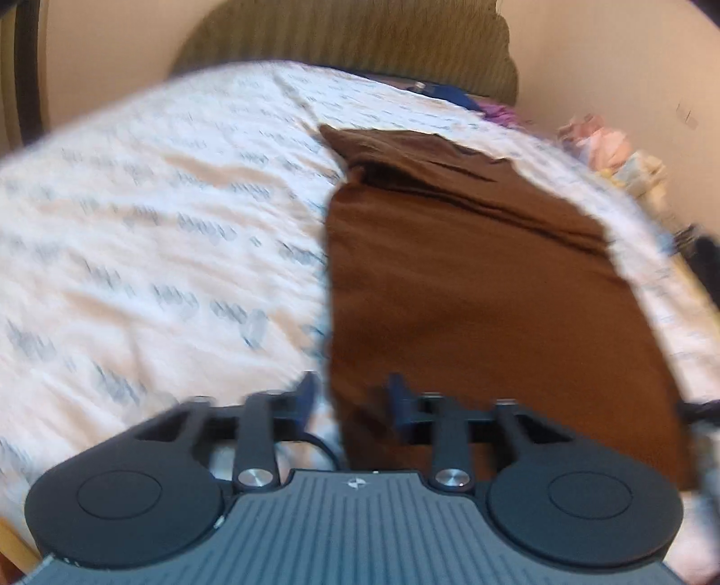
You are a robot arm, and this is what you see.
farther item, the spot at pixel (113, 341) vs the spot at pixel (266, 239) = spot at pixel (266, 239)
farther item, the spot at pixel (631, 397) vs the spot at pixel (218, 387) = spot at pixel (631, 397)
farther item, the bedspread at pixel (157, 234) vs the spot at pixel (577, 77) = spot at pixel (577, 77)
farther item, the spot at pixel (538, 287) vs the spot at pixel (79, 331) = spot at pixel (538, 287)
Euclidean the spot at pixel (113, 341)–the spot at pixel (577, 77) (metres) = 2.505
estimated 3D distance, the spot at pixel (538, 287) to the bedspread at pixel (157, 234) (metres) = 0.321
